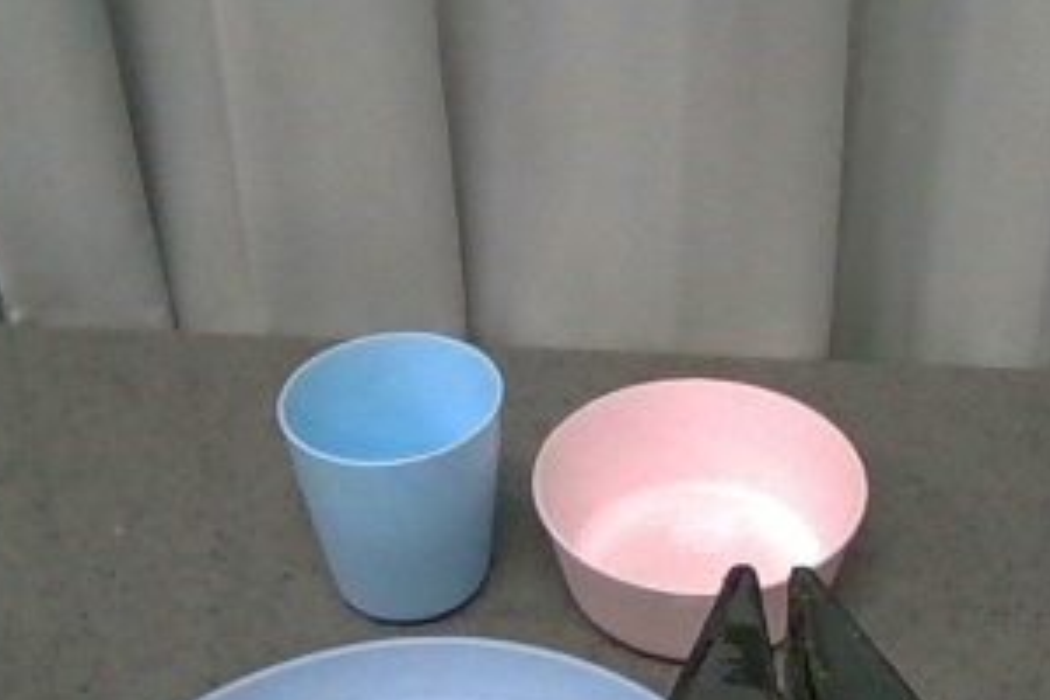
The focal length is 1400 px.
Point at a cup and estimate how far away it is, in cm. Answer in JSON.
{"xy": [390, 421], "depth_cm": 52.1}
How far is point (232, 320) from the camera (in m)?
0.678
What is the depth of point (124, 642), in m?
0.497
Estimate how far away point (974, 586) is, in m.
0.518
